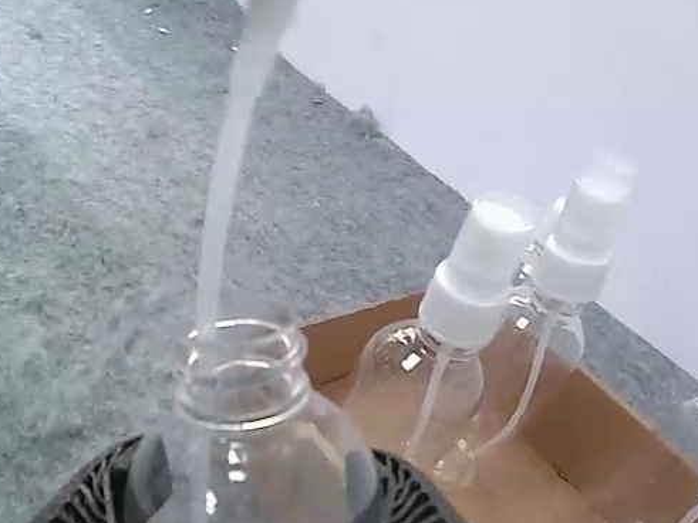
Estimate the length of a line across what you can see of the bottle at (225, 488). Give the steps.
Physical size ~ 4.1 cm
Edge pixels: (127, 488), (376, 488)
Size in the image = 376 - 127 = 249 px
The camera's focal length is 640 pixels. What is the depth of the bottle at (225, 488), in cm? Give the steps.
Depth = focal length * physical size / size in the image = 640 * 4.1 / 249 = 10.5 cm
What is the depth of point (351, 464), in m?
0.110
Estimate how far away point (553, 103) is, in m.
0.522
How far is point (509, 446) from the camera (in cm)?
36.8
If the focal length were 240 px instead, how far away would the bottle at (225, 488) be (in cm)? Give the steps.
Depth = focal length * physical size / size in the image = 240 * 4.1 / 249 = 4.0 cm
